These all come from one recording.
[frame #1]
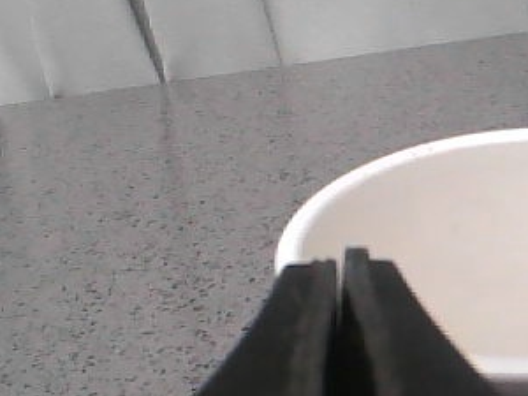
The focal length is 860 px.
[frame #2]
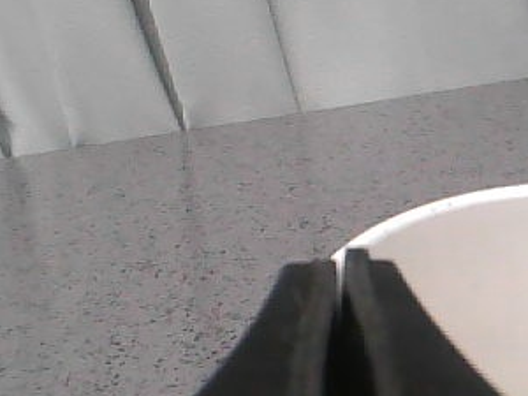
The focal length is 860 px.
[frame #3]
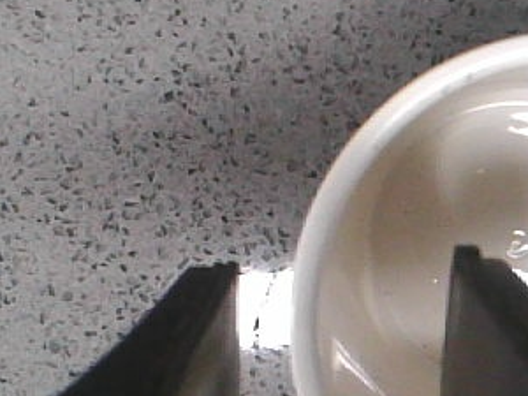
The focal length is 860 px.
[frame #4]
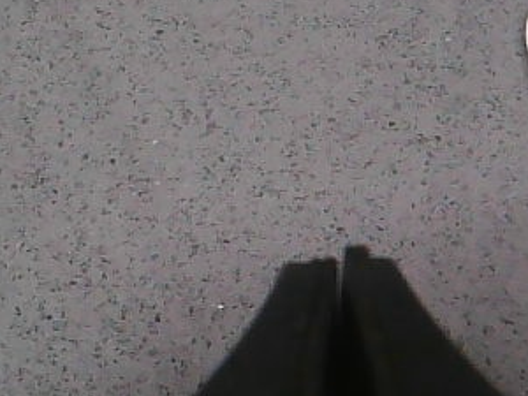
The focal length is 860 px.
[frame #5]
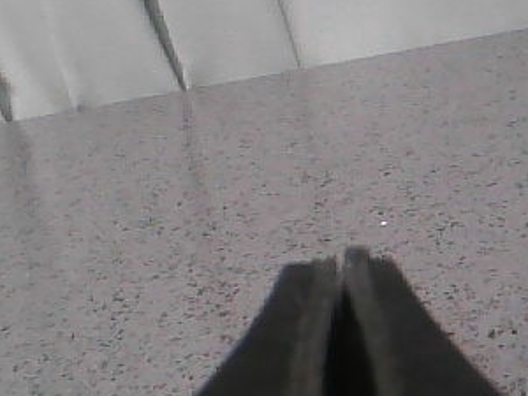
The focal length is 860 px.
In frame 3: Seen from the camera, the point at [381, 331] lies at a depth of 22.5 cm.
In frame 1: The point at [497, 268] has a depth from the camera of 21.1 cm.
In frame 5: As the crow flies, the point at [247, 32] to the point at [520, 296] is 37.8 cm.
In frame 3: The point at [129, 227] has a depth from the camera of 23.9 cm.
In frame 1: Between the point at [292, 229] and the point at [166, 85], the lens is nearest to the point at [292, 229].
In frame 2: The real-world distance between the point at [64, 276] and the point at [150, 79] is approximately 23.7 cm.
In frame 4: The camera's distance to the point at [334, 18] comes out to 46.3 cm.
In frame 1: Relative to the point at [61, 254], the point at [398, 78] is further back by 14.5 cm.
